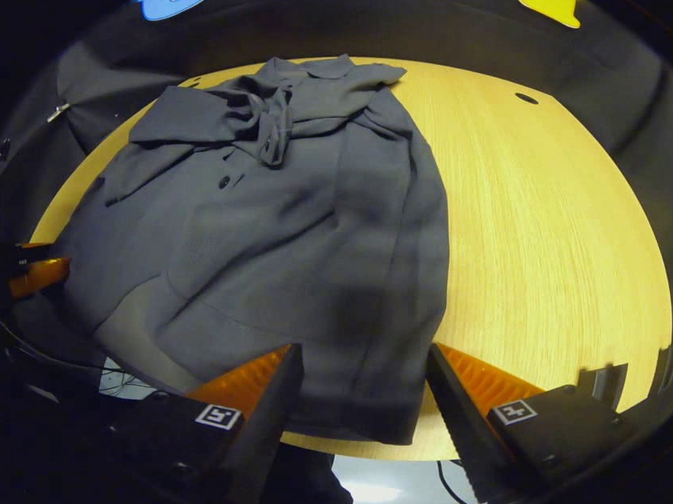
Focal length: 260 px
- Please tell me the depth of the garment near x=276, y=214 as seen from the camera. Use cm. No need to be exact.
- It's roughly 19cm from the lens.
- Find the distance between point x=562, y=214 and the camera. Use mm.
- Roughly 183mm from the viewpoint.
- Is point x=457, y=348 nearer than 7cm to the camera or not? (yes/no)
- no
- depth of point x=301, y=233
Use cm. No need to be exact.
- Approximately 18cm.
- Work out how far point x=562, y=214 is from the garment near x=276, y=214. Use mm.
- Somewhere around 274mm.
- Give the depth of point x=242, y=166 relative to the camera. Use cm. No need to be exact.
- Looks like 23cm.
